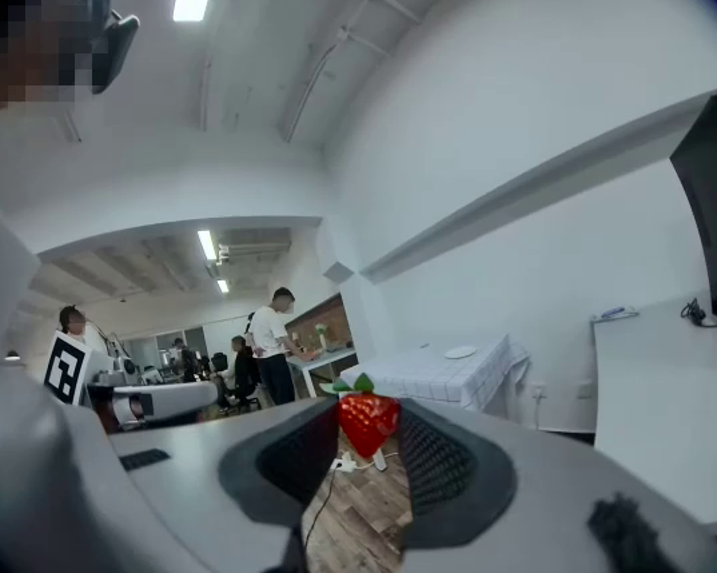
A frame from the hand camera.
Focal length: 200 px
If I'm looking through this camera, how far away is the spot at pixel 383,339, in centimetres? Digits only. 178.3
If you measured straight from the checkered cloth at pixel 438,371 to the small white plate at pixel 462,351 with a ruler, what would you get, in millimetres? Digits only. 218
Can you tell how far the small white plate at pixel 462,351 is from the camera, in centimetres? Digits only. 85.2
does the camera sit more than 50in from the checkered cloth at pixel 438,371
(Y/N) N
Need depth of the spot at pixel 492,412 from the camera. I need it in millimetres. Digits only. 904
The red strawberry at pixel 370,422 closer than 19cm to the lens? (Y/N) Y
